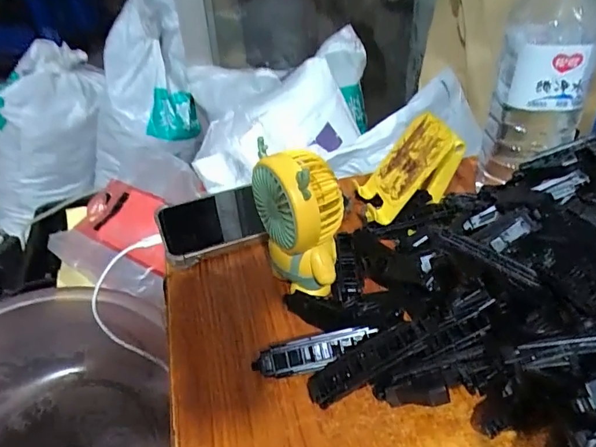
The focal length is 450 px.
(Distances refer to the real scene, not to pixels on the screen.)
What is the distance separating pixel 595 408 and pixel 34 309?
0.571 metres

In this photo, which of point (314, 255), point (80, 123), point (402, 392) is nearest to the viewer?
point (402, 392)

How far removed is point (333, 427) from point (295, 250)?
0.355 feet

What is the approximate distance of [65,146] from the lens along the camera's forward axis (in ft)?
3.835

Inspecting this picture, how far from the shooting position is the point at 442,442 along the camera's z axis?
24.9 centimetres

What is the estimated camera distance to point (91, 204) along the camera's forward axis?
949 millimetres

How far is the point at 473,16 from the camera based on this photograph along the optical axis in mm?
897

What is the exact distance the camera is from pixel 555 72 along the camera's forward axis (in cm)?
33.3

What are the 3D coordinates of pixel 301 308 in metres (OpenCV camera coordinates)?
(0.002, 0.060, 0.322)

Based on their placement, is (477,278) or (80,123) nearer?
(477,278)

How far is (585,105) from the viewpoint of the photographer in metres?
0.348

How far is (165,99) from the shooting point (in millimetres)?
1030

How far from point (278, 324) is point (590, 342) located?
0.185m

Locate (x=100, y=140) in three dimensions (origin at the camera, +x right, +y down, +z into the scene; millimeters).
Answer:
(-473, -199, 1078)

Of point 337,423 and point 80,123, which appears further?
point 80,123

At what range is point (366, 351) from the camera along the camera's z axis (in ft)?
0.894

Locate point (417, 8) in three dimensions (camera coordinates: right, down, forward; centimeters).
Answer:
(41.7, -75.3, 156.9)

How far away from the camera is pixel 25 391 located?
1.888 ft

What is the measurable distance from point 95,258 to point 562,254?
2.484 feet

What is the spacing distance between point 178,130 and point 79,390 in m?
0.626

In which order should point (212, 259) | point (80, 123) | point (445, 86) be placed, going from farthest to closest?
point (80, 123) > point (445, 86) > point (212, 259)

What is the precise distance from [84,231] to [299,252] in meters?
0.702

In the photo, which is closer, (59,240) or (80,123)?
(59,240)
